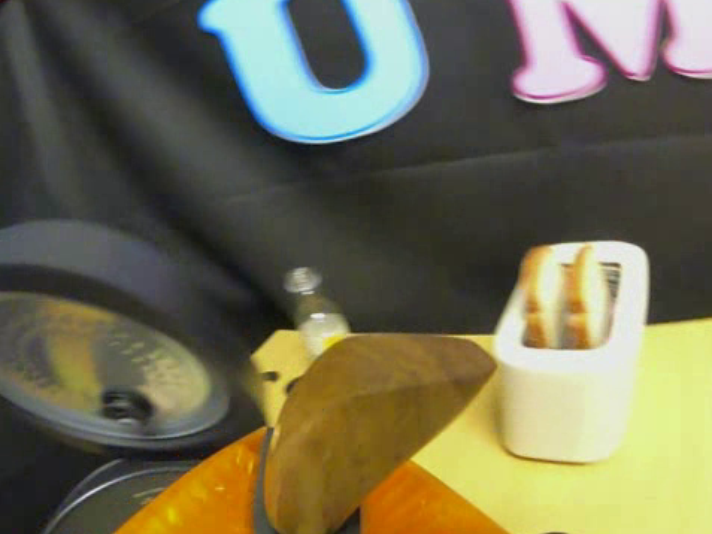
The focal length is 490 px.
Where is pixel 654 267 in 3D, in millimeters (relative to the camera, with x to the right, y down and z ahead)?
(431, 14, 588)

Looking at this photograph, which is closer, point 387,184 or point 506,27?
point 506,27

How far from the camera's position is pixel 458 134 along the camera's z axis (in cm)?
58.3

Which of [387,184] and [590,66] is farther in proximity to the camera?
[387,184]

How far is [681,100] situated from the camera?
0.46m

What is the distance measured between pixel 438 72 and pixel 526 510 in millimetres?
565

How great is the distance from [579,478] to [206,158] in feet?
2.32

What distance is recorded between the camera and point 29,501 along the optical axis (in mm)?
850

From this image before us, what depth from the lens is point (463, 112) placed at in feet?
1.85

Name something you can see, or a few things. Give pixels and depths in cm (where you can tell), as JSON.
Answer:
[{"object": "yellow table", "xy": [670, 482]}, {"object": "small bottle", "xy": [312, 309], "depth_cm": 59.6}, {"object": "white holder", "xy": [570, 369], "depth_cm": 34.3}, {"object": "rice cooker", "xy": [90, 369]}]

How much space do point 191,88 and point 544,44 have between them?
53.7 cm

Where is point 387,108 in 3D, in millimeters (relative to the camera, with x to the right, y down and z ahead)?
(44, -232, 588)

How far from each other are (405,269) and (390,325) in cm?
12.1

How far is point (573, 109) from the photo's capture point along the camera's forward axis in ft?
1.70

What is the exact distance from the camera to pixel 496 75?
526 millimetres

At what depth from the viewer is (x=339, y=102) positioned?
60.2 cm

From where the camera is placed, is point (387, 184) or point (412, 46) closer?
point (412, 46)

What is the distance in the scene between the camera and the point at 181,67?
26.30 inches
